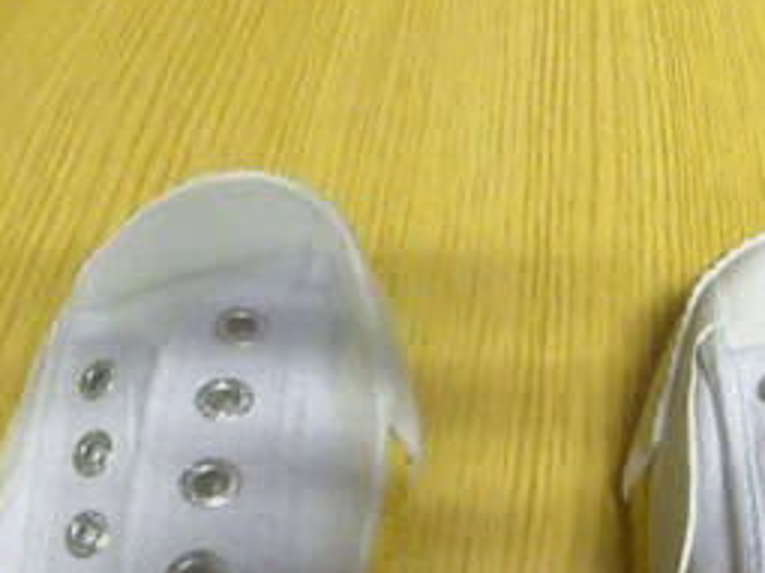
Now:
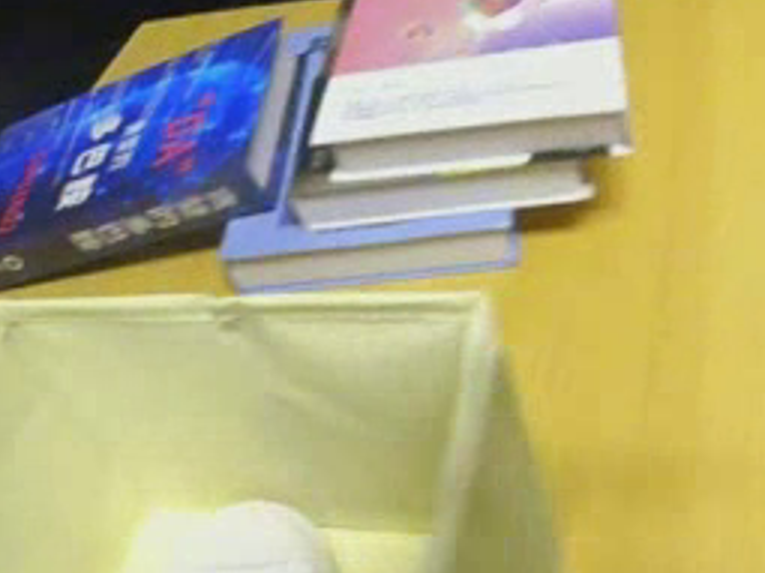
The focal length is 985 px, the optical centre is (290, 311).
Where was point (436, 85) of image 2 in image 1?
out of view
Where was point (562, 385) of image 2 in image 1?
out of view
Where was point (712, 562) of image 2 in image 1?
out of view
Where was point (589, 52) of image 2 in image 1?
out of view
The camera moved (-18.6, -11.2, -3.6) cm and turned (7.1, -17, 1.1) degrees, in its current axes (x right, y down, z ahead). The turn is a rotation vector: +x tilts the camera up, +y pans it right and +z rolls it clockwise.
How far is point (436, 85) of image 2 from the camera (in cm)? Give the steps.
Match in image 1: out of view, so can't triangulate
Depth ≈ 48.1 cm
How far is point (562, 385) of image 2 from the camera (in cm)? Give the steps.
Match in image 1: out of view, so can't triangulate
Depth ≈ 44.7 cm
